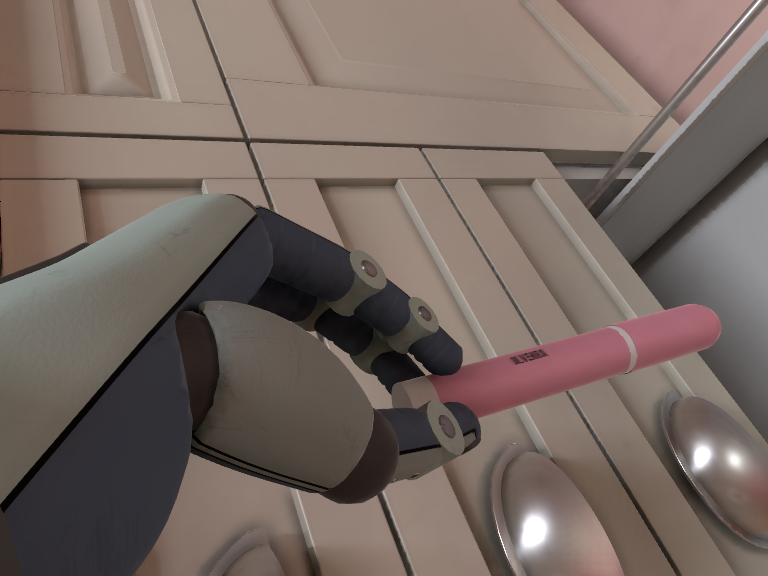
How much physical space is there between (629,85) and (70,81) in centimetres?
65.3

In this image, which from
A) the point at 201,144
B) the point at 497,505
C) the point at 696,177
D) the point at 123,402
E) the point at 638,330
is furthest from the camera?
the point at 696,177

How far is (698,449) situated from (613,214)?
31.8cm

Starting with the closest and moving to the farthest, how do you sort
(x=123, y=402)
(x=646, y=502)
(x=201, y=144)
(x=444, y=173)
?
1. (x=123, y=402)
2. (x=646, y=502)
3. (x=201, y=144)
4. (x=444, y=173)

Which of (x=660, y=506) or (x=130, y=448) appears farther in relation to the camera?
(x=660, y=506)

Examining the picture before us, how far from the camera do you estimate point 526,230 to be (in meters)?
0.437

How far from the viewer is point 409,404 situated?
5.78 inches

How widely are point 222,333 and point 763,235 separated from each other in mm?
672

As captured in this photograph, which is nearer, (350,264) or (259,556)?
(350,264)

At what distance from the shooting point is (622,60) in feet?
2.982

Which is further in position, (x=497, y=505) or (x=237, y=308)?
(x=497, y=505)

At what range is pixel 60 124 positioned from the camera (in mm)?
321

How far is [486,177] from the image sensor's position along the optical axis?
450 mm

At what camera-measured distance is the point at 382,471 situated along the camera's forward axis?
98mm

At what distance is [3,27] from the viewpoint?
0.355m

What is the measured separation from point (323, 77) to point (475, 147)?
0.481 ft

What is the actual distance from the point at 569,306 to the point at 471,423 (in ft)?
0.925

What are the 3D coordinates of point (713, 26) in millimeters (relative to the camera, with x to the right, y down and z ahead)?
(478, -380, 780)

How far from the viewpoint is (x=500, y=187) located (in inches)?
18.22

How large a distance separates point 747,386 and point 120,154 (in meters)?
0.673

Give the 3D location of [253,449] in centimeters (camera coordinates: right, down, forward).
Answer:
(-2.0, 2.5, 8.2)

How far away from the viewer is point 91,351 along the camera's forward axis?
0.064 metres

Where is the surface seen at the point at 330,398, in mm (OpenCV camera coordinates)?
(-9, 18, 88)
